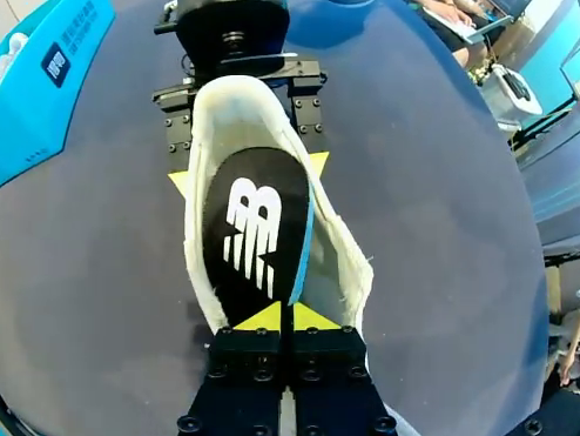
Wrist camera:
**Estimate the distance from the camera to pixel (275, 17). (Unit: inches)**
~4.0in.

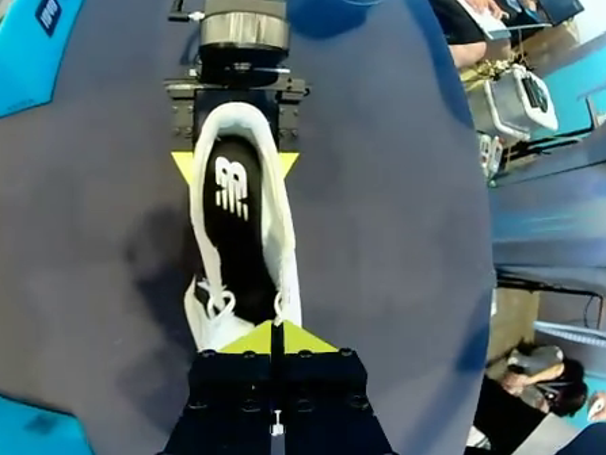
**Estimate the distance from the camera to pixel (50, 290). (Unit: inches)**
~8.9in.

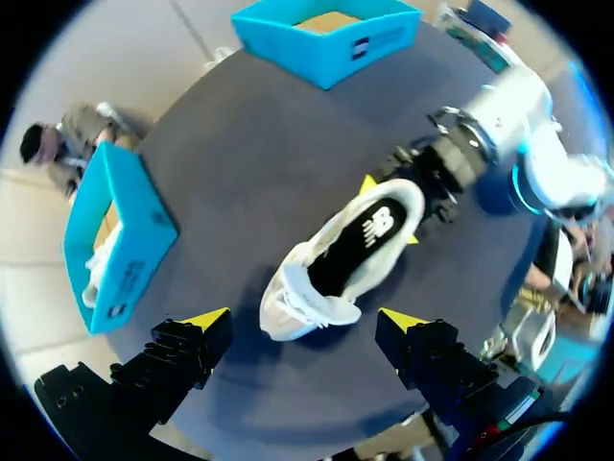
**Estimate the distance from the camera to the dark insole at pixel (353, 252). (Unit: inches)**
~10.9in.

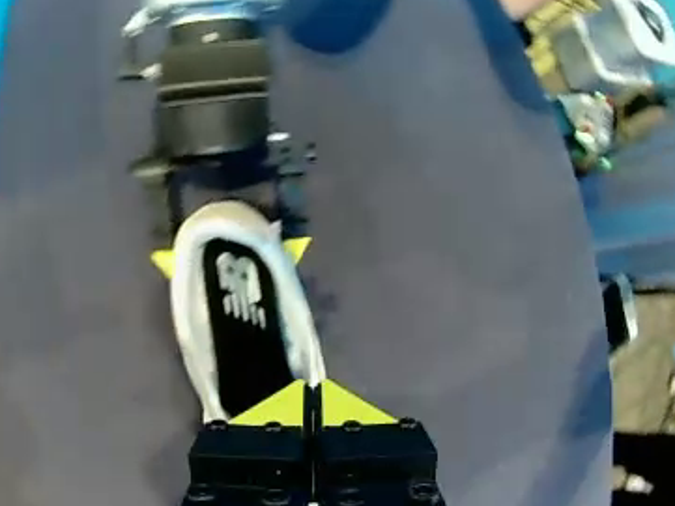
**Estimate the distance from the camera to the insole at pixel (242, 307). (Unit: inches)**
~11.6in.

